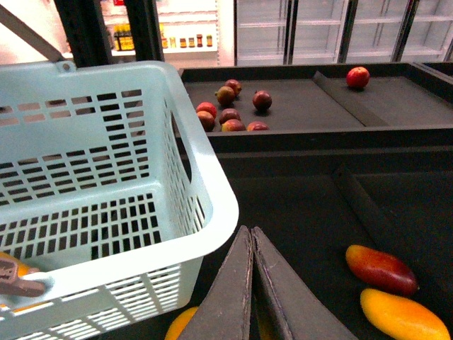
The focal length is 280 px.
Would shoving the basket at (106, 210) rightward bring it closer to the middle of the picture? Yes.
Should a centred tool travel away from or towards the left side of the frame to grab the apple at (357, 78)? Away from.
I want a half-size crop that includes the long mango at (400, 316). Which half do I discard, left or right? Left.
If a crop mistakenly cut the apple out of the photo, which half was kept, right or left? Left.
